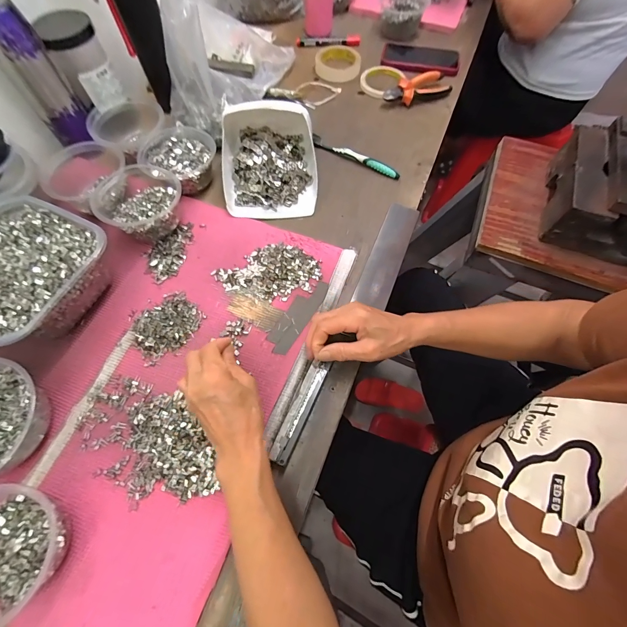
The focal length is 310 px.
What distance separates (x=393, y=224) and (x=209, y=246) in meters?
0.290

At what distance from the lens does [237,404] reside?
0.295 metres

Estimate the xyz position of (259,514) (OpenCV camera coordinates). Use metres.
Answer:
(-0.047, 0.174, 0.265)

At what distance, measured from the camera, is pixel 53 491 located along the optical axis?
33.4 cm

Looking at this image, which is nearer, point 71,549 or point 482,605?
point 482,605

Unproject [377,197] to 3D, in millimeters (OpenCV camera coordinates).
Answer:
(109, -198, 520)

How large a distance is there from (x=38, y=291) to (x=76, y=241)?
7.8 cm

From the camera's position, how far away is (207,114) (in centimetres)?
51.8

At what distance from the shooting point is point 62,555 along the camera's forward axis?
0.295 metres

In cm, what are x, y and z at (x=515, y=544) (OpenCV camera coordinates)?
(16.0, 18.3, 24.1)

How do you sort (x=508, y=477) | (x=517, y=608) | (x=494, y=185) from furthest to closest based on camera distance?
(x=494, y=185)
(x=508, y=477)
(x=517, y=608)

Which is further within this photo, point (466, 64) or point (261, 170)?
point (466, 64)

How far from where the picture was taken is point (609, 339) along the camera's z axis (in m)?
0.295

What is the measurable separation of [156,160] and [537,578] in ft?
2.134

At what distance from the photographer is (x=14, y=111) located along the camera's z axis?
1.573 feet

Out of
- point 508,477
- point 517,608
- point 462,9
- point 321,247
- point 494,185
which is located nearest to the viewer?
point 517,608

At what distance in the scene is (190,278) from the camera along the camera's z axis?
1.447 ft

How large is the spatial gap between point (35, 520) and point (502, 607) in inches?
16.08

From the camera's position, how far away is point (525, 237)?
0.528 meters

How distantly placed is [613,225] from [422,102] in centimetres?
40.3

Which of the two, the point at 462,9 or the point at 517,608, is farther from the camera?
the point at 462,9

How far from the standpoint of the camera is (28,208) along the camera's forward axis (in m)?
0.400

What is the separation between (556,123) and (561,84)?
12.4 cm
